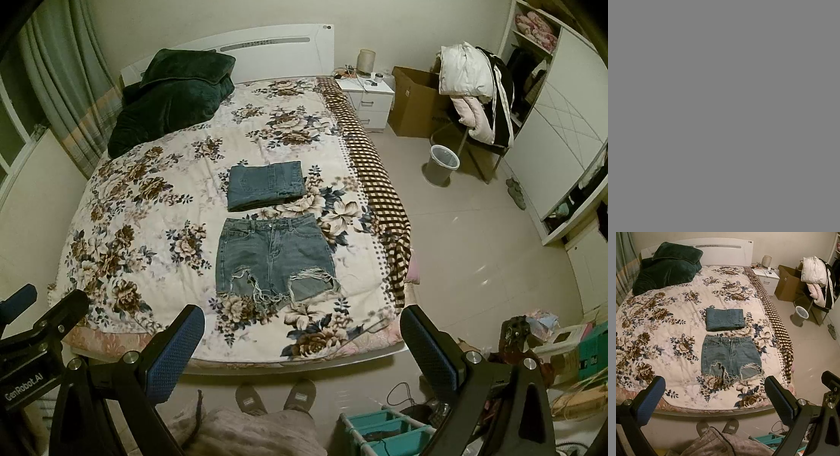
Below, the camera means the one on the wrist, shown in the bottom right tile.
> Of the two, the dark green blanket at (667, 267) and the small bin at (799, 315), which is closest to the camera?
the dark green blanket
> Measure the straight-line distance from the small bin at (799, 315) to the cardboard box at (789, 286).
0.63 metres
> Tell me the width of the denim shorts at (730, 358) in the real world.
0.41 metres
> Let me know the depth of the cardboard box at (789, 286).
1.66 metres
